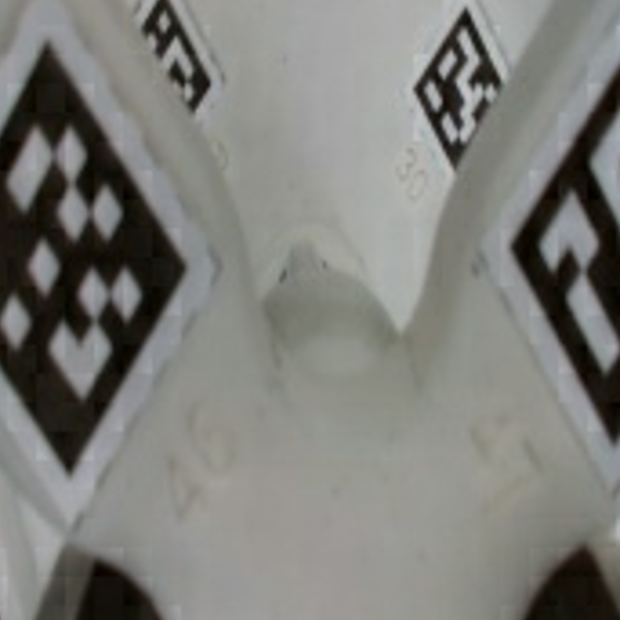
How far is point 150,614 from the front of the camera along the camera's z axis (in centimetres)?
7.1

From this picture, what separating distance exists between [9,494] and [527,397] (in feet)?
0.522

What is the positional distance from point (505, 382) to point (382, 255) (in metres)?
0.110

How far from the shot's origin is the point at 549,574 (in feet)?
0.241

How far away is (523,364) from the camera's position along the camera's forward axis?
6.5 centimetres

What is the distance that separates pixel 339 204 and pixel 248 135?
2.9cm

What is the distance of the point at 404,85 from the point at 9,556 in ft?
0.466

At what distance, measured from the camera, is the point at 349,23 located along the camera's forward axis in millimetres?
169

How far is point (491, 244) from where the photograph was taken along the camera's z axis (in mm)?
62

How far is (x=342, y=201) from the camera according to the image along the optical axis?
0.562ft

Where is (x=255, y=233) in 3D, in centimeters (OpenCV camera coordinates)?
(-1.6, -1.2, 16.4)

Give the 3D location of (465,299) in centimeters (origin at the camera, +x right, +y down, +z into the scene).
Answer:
(1.7, -0.1, 6.3)

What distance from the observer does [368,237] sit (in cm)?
17.4

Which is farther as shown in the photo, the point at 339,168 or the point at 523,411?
the point at 339,168

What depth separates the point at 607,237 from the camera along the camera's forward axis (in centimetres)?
6.1

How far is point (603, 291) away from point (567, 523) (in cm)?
1.8

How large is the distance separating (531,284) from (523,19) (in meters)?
0.125

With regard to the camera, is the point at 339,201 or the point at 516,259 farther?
the point at 339,201

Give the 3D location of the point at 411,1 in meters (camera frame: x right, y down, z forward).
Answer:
(0.030, -0.052, 0.169)

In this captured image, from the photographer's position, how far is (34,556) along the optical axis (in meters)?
0.179

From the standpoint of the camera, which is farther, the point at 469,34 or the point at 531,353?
the point at 469,34
